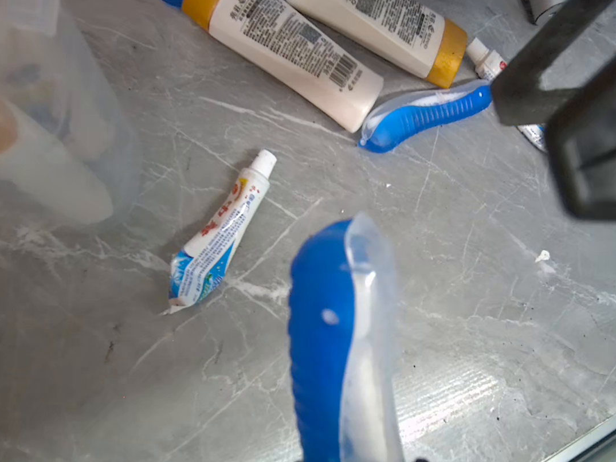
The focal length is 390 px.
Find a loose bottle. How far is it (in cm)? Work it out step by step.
Location: (294, 45)
Opposite edges: (263, 70), (301, 14)
Span in pixels = √((301 − 263)² + (70 − 14)²) = 68 px
Actual span ≈ 3.7 cm
Depth = focal length × actual span / span in pixels = 390 × 3.7 / 68 = 21.2 cm
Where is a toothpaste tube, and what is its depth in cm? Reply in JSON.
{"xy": [220, 236], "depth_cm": 20.6}
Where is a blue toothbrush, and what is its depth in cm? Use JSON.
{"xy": [317, 342], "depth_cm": 6.4}
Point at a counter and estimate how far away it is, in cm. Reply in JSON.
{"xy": [3, 402], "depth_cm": 18.6}
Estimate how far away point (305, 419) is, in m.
0.069
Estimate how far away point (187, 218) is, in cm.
21.9
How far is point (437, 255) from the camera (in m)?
0.260
